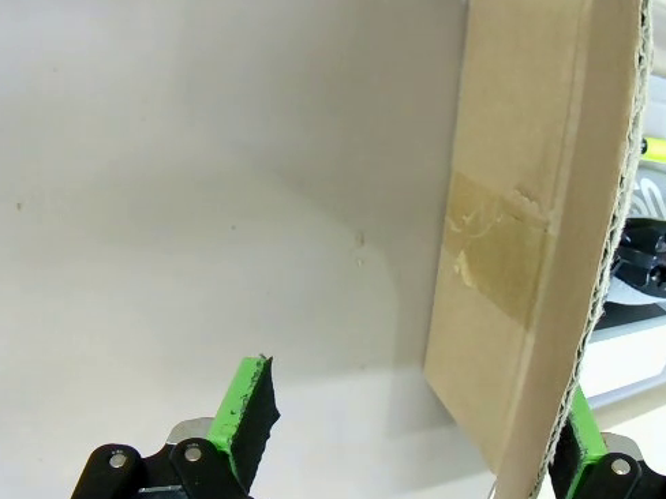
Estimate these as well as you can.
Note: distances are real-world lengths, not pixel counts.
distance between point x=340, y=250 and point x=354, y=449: 6.4 inches
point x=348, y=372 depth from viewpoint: 12.6 inches
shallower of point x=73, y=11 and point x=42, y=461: point x=73, y=11
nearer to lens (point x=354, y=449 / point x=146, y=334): point x=146, y=334
